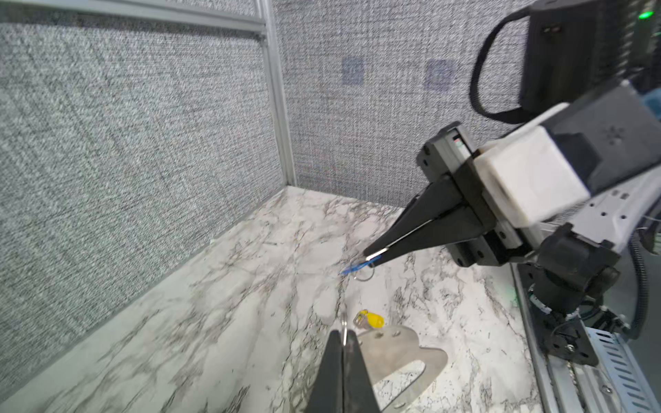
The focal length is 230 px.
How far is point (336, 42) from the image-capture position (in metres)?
0.648

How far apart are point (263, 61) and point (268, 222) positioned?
1.567ft

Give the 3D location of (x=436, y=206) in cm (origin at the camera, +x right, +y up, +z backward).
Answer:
(6.7, 0.4, -16.0)

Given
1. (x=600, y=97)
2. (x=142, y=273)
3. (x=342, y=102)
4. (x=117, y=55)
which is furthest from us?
(x=342, y=102)

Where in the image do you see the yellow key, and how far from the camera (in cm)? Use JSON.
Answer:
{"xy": [370, 319], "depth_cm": 41.7}

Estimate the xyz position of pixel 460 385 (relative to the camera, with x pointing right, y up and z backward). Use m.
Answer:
(0.173, -0.233, -0.331)

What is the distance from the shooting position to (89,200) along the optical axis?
41.9 centimetres

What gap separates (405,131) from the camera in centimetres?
68.3

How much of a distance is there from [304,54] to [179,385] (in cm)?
78.8

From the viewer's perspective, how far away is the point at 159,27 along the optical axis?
465mm

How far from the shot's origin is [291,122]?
0.825m

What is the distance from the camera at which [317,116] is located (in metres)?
0.774

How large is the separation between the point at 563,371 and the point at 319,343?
369 millimetres

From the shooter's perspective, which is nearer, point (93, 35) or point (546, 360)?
point (546, 360)

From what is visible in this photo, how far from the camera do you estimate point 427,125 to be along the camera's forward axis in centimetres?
65.2

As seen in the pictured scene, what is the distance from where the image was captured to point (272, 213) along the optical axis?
0.719 metres

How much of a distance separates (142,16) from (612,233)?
83.1cm
